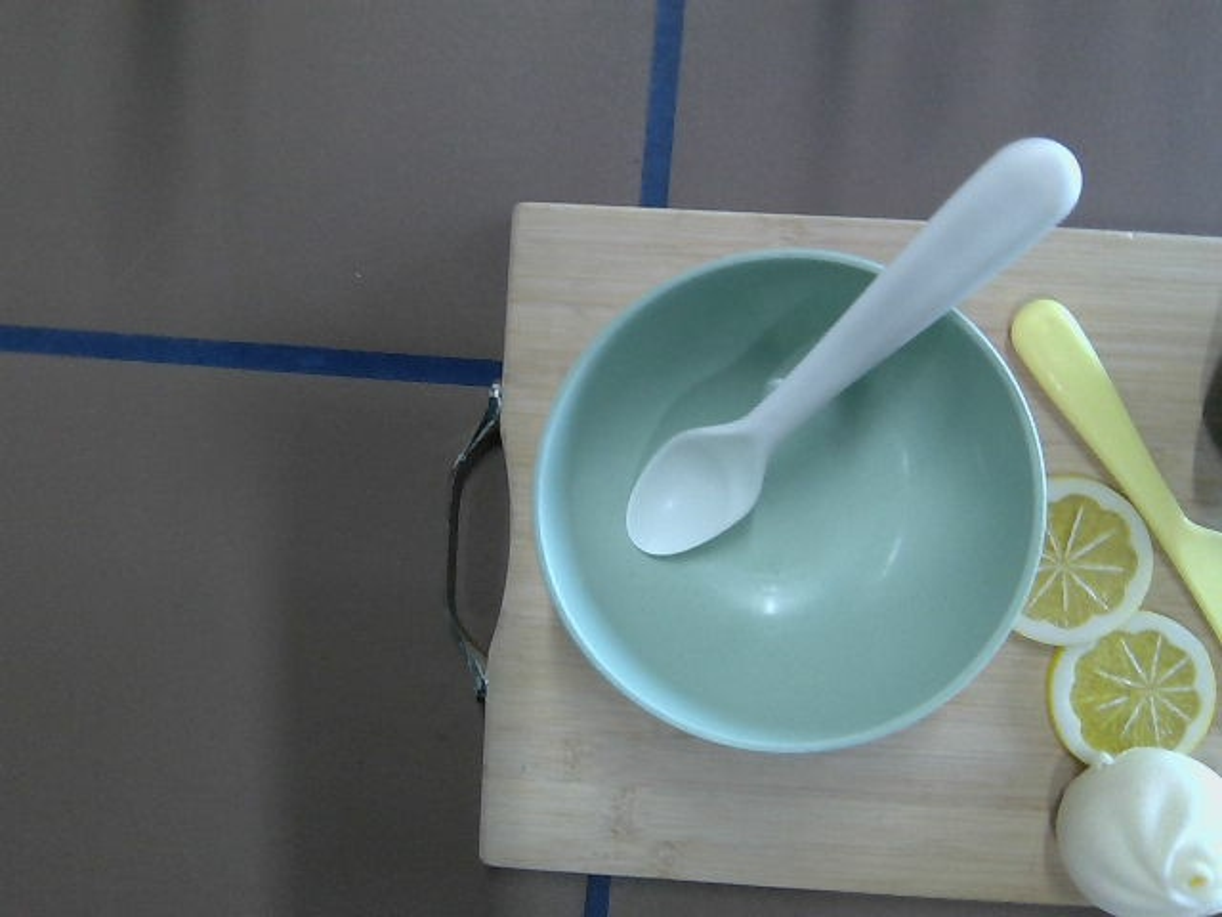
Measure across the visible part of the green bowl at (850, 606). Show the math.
Actual size: about 13.4 cm
Edge pixels: (789, 251), (789, 749)
Size in pixels = 749 - 251 = 498 px
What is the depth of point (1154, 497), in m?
0.30
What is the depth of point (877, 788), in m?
0.32
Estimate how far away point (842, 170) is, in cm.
31.6
